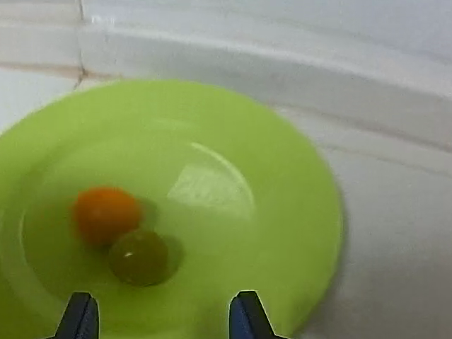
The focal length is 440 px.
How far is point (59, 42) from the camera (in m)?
0.342
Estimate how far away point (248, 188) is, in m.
0.242
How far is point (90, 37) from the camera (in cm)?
32.8
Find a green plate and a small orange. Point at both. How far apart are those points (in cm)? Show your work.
Green plate: pixel (241, 196), depth ≈ 24.0 cm
Small orange: pixel (104, 212), depth ≈ 21.1 cm
Gap across the image ≈ 7.3 cm
Depth gap = 24.0 − 21.1 = 2.9 cm
Straight-line distance = √(gap across the image² + depth gap²) = √(7.3² + 2.9²) = 7.9 cm
